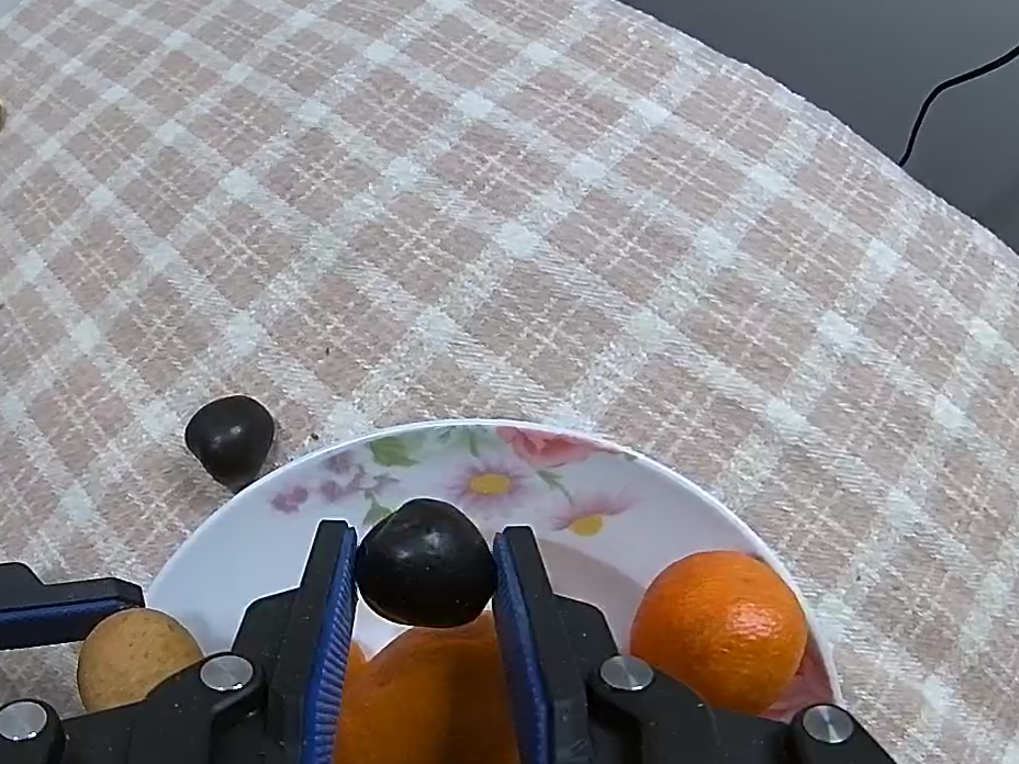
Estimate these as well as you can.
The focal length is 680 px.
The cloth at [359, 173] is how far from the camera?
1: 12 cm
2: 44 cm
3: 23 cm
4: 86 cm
3

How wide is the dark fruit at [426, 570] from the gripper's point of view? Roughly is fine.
2 cm

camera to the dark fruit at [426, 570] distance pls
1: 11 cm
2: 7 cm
1

